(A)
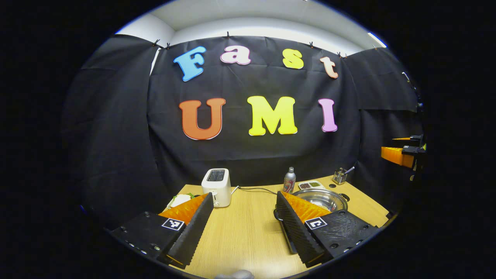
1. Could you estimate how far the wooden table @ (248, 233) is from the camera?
Approximately 35.5 centimeters
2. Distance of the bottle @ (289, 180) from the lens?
Approximately 57.2 centimeters
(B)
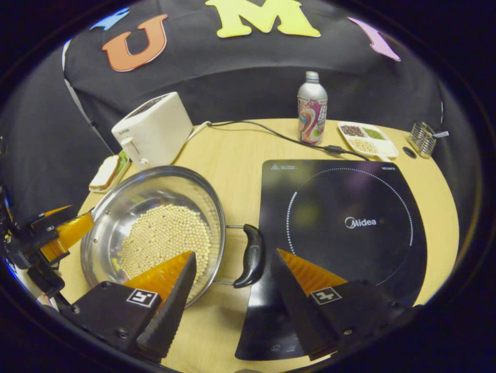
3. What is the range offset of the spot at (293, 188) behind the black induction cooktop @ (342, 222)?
Approximately 5.4 centimeters
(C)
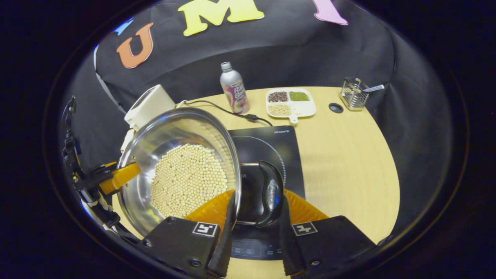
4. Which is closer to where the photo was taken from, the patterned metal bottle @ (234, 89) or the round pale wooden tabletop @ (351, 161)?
The round pale wooden tabletop
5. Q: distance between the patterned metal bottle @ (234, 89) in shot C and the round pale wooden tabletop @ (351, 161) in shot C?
Approximately 37.7 centimeters
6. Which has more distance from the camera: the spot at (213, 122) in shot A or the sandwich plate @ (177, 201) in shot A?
The spot at (213, 122) in shot A
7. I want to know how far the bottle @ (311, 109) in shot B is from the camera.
Approximately 29.7 centimeters
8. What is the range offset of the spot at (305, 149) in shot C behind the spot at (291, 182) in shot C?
Approximately 8.2 centimeters
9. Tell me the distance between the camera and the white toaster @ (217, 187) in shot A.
Approximately 47.7 centimeters
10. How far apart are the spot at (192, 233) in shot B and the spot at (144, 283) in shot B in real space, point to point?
Approximately 13.1 centimeters
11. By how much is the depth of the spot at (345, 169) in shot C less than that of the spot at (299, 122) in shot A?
56.7 centimeters
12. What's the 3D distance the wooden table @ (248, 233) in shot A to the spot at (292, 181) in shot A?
Approximately 35.0 centimeters
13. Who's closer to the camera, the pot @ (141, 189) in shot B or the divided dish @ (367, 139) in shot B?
The pot
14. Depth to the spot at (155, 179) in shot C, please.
Approximately 21.9 centimeters
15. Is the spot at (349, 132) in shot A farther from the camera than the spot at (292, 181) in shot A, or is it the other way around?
The spot at (349, 132) in shot A
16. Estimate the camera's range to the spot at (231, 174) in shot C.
Approximately 18.2 centimeters
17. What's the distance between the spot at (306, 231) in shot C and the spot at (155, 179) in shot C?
Approximately 28.6 centimeters
